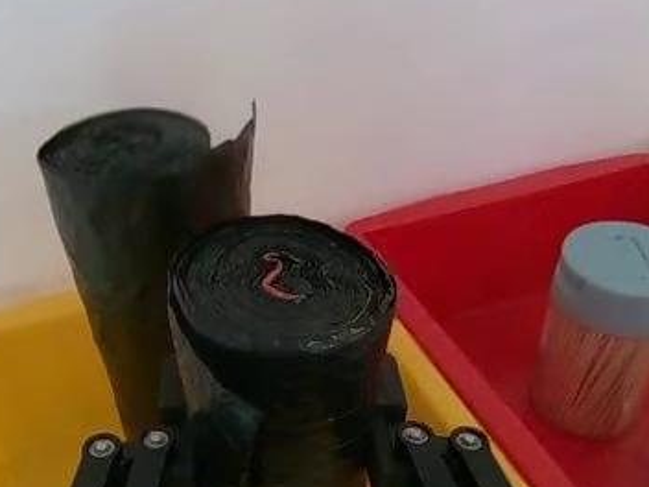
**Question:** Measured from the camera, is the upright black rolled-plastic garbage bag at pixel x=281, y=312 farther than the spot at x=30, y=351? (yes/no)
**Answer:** No

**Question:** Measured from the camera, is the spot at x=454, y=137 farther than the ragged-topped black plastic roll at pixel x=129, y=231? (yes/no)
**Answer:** Yes

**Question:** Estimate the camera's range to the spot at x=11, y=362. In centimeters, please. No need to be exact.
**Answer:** 28 cm

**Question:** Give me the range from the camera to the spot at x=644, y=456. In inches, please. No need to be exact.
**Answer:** 12 in

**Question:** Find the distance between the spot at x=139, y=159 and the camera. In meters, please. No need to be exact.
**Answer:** 0.19 m

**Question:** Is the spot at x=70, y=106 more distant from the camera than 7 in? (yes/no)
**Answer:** Yes

